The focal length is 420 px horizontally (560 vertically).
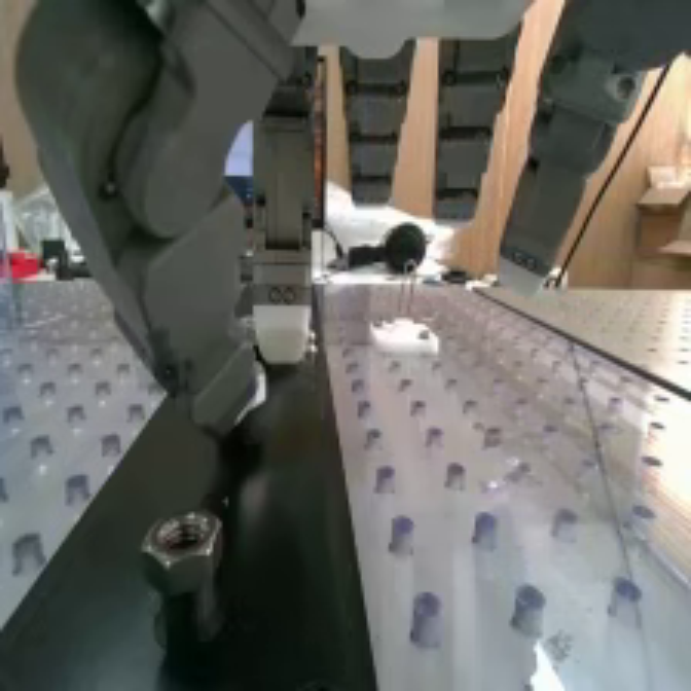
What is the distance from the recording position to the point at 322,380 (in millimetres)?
193

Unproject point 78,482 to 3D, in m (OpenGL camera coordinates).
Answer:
(-0.086, -0.033, -0.132)

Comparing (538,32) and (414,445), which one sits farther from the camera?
(538,32)

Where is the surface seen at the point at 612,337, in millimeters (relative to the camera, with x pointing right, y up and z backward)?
(199, 4, -318)

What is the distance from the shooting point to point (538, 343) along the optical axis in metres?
0.292

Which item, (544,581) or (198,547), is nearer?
(198,547)

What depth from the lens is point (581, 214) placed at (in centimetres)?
289.5

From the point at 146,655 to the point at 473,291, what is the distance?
44.7 centimetres

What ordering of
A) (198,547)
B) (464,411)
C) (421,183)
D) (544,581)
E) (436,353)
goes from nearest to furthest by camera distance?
(198,547)
(544,581)
(464,411)
(436,353)
(421,183)

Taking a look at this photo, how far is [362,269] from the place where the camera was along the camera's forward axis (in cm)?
111.0

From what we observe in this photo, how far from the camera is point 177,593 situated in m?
0.075

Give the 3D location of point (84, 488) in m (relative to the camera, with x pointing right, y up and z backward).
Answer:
(-0.083, -0.034, -0.131)

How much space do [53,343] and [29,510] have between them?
16.8 centimetres

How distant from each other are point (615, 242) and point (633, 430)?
3331 mm

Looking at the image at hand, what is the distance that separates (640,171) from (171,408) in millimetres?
3553

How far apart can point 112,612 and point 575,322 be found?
37.5 centimetres

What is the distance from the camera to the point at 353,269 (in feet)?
3.671

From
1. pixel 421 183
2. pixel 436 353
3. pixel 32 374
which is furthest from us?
pixel 421 183

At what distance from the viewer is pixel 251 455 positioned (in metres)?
0.136

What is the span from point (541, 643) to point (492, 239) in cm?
289.4

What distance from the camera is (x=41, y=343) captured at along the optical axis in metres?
0.258

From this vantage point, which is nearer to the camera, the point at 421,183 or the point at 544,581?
the point at 544,581

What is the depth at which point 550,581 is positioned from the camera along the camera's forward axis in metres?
0.103
